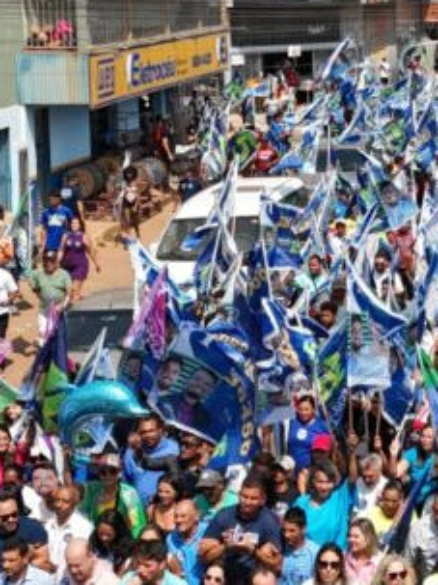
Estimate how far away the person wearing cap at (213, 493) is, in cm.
831.2
